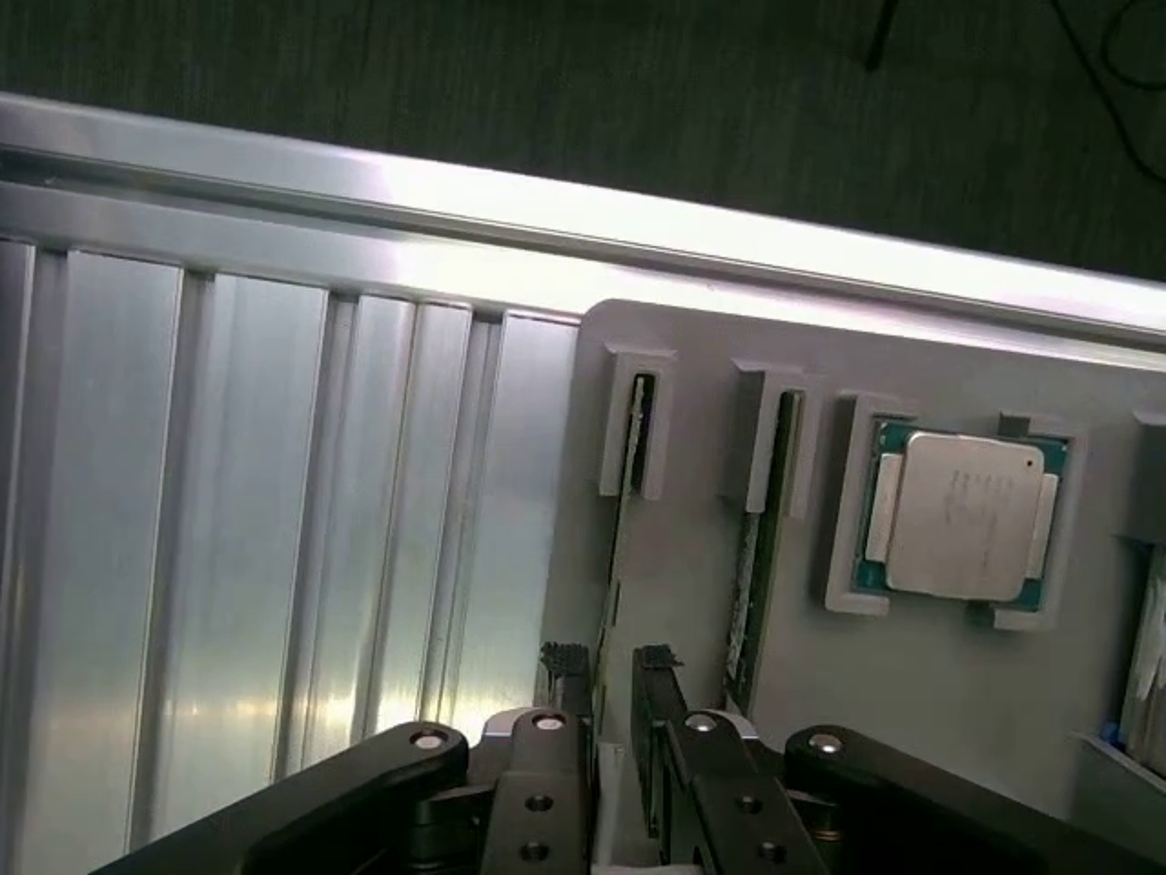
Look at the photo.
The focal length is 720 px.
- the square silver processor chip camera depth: 7 inches.
